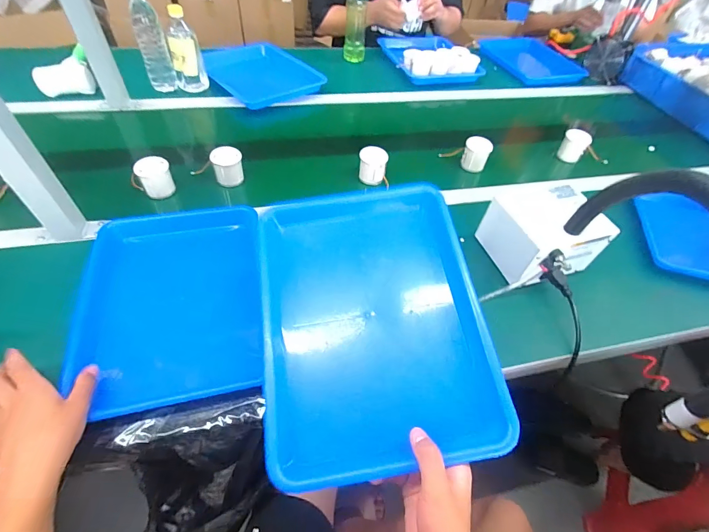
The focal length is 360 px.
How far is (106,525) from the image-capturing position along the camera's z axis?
0.94 meters

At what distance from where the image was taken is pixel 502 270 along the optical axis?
620 mm

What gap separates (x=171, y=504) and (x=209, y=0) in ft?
8.32

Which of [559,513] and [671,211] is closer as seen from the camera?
[671,211]

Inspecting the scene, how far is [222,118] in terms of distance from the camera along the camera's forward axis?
1.07m

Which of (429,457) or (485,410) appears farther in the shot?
(485,410)

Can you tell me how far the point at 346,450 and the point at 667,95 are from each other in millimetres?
1423

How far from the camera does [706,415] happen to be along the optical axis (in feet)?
1.41

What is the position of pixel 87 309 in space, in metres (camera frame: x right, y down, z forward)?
(-0.372, 0.062, 0.503)

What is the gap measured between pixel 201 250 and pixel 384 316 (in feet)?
1.21

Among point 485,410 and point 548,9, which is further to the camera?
point 548,9

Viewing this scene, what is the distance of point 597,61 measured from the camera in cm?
118.6

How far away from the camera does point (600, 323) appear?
88.2 centimetres

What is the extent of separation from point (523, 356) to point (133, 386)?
0.62m

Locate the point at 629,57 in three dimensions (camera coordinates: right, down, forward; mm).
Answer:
(916, -694, 1191)

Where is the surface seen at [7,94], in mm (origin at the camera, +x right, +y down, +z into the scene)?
(-1041, -513, 1083)

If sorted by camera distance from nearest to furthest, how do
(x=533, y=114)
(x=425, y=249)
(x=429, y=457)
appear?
(x=429, y=457) → (x=425, y=249) → (x=533, y=114)

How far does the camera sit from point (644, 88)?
1168 mm

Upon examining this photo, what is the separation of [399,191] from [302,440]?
1.112 ft

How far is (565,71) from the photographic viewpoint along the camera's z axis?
1374 millimetres

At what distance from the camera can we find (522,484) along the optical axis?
1090mm

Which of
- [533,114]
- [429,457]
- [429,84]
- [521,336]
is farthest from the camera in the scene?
[533,114]

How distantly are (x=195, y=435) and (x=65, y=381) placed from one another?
169mm
